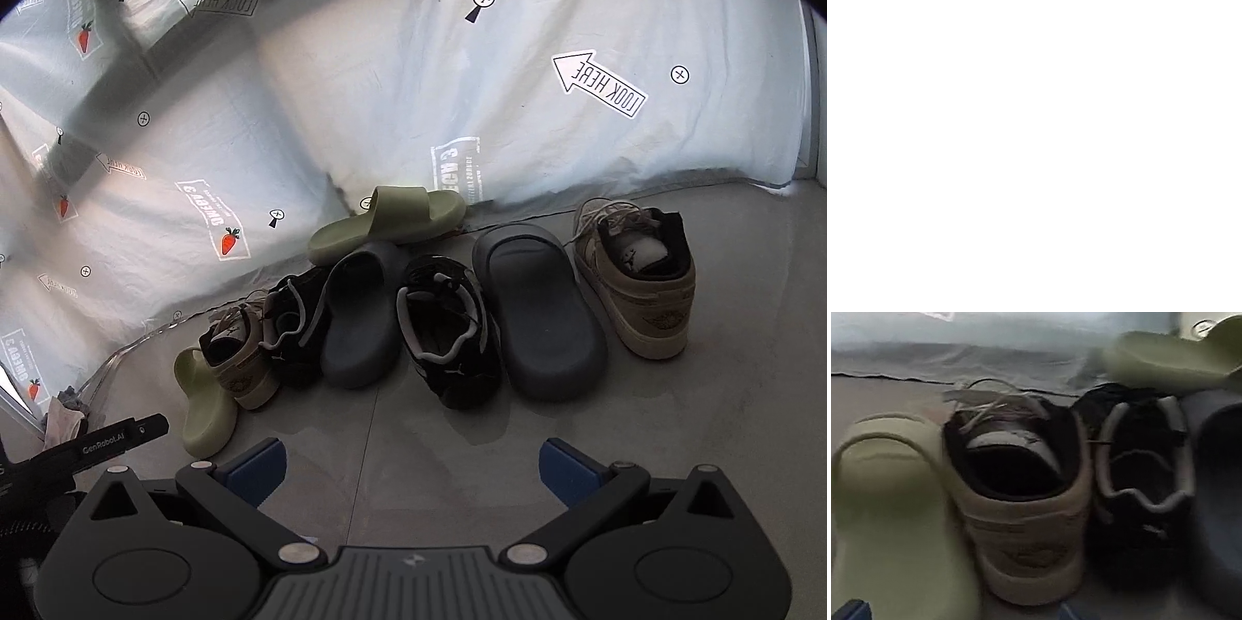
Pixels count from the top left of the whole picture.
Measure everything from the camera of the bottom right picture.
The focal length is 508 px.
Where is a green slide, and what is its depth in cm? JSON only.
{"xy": [896, 558], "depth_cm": 31.5}
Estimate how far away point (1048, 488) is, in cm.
30.0
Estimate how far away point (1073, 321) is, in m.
0.538
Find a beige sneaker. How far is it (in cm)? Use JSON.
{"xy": [1021, 513], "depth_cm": 27.7}
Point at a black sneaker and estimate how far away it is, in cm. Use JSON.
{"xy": [1136, 490], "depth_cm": 27.9}
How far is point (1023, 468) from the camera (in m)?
0.303
